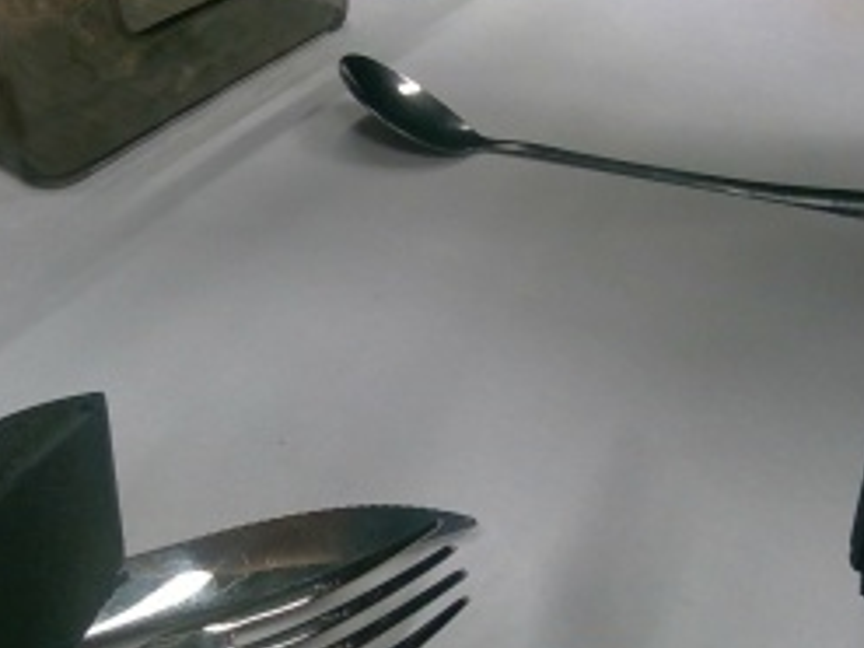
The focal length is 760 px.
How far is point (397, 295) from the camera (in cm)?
20.1
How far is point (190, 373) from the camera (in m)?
0.176
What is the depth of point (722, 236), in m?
0.234
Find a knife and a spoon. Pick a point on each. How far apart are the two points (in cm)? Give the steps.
Knife: pixel (264, 565), depth: about 14.4 cm
Spoon: pixel (407, 110), depth: about 23.8 cm
Difference in the image plane: about 12.1 cm
Depth difference = 23.8 - 14.4 = 9.4 cm
Distance = sqrt(difference in the image plane^2 + depth difference^2) = sqrt(12.1^2 + 9.4^2) = 15.3 cm
